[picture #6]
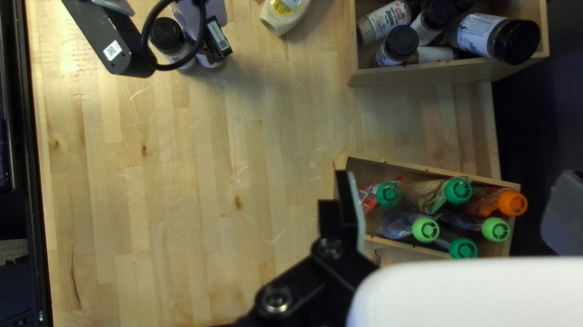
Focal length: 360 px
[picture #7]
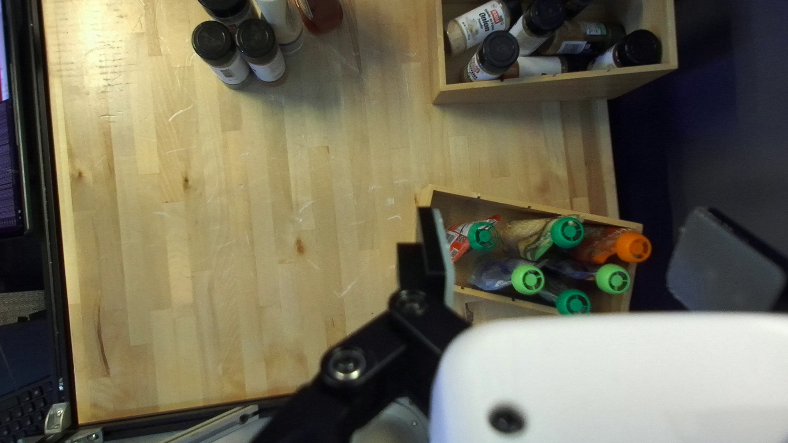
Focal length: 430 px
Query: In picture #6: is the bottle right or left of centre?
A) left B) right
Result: B
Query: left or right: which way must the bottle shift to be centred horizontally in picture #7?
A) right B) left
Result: A
